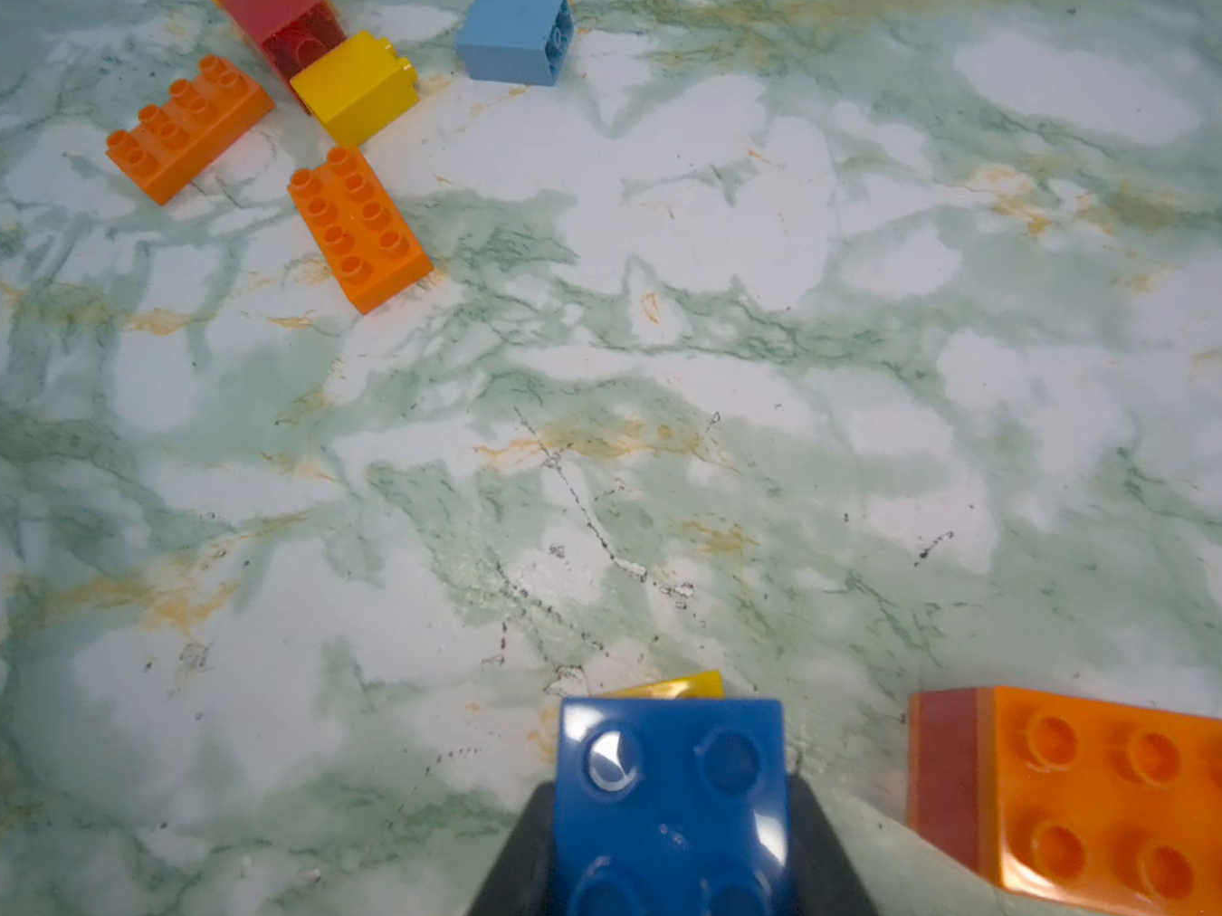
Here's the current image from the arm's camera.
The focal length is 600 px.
To look directly at the yellow brick located at column 353, row 89, should a person sharing the camera's viewpoint turn right or left?
left
Suppose a light puff of air blows the orange studded brick located at column 184, row 130 slightly toward the camera's right. Do the orange studded brick located at column 184, row 130 and the blue studded plastic brick located at column 673, row 825 end up further apart or closer together?
closer together
Stretching a string straight from the camera to each, which of the yellow brick located at column 353, row 89 or the blue studded plastic brick located at column 673, row 825 needs less string?
the blue studded plastic brick
Which half of the frame is the worse place to drop a tool that must not touch the orange studded brick located at column 184, row 130, left or right?
left
Ranked by vertical place in the image, with rank 1 nearest the top edge, which of the yellow brick located at column 353, row 89 or the blue studded plastic brick located at column 673, row 825 has the lower-numbered rank?
the yellow brick
From the camera's angle, does the yellow brick located at column 353, row 89 head right if it's pushed at the blue studded plastic brick located at column 673, row 825?
yes
